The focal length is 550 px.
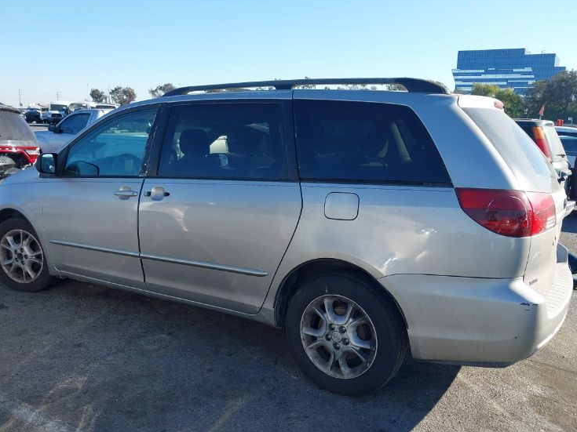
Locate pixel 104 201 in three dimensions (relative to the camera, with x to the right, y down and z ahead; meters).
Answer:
(-1.48, -0.11, 4.40)

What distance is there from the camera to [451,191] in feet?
10.1

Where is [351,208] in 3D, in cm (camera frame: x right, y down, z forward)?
(37, -5, 329)

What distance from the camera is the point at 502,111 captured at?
12.1 ft

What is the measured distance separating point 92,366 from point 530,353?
2.75m

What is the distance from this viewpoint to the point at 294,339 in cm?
359

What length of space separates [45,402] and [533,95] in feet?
204

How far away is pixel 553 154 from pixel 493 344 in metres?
6.30

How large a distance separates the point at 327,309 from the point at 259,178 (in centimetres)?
99

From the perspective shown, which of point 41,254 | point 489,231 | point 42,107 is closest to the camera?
point 489,231

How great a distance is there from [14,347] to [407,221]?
9.67 ft

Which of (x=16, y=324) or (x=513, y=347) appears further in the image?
(x=16, y=324)

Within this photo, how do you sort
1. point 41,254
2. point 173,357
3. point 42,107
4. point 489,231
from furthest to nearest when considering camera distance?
point 42,107
point 41,254
point 173,357
point 489,231

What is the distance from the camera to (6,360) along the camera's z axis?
3.77m

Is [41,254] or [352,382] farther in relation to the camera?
[41,254]

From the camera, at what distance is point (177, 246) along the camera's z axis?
4003 millimetres

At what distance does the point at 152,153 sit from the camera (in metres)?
4.24

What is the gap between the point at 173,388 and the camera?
3.47 meters

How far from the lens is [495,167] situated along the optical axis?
3059 millimetres

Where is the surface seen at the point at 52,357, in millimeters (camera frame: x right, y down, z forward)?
(-1648, 991, 3827)

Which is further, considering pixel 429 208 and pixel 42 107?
pixel 42 107

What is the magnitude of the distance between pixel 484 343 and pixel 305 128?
170 cm

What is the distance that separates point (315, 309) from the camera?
3.50 m
